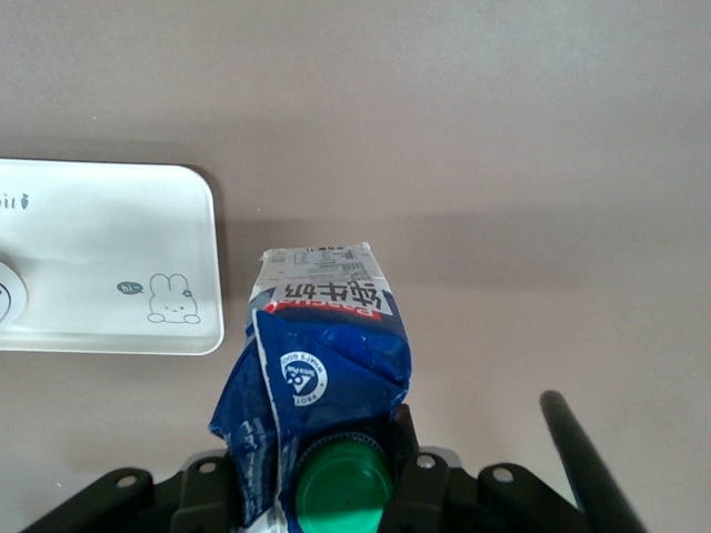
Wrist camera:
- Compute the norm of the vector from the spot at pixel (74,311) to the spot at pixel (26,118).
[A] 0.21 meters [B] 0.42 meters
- A
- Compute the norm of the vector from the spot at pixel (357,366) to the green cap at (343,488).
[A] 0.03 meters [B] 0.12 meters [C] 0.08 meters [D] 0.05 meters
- A
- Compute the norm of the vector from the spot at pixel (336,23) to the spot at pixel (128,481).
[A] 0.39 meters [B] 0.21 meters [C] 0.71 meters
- A
